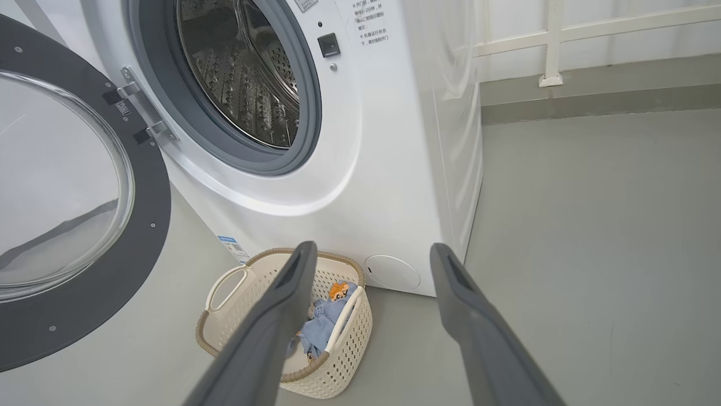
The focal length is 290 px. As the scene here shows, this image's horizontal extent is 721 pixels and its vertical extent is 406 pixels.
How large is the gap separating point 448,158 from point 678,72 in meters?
0.907

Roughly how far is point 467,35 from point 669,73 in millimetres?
767

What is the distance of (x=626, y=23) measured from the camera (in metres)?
0.767

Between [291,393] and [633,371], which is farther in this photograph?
[291,393]

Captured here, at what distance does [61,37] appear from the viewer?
428 mm

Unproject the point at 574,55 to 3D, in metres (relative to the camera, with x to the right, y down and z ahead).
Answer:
(0.704, -0.485, 0.917)

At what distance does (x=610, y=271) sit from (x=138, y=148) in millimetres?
829

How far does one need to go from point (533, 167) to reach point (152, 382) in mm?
1005

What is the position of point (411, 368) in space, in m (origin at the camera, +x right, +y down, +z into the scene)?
(0.081, 0.262, 0.455)

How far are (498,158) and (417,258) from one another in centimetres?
51.7

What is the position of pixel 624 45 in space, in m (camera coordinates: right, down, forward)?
(0.827, -0.494, 0.852)

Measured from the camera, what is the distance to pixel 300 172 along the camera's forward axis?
46.5 centimetres

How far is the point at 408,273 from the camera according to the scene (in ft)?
1.626

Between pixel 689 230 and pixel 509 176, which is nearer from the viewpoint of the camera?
pixel 689 230

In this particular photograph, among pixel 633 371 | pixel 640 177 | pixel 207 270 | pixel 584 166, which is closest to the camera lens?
pixel 633 371

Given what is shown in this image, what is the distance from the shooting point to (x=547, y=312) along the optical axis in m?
0.454

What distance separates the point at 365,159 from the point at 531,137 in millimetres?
714

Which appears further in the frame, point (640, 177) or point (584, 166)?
point (584, 166)

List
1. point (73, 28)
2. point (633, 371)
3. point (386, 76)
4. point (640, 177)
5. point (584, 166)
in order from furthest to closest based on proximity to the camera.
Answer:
point (584, 166), point (640, 177), point (73, 28), point (633, 371), point (386, 76)

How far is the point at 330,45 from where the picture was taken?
0.309 m

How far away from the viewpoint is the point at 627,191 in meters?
0.586

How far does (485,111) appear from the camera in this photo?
943 mm

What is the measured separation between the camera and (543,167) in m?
0.731
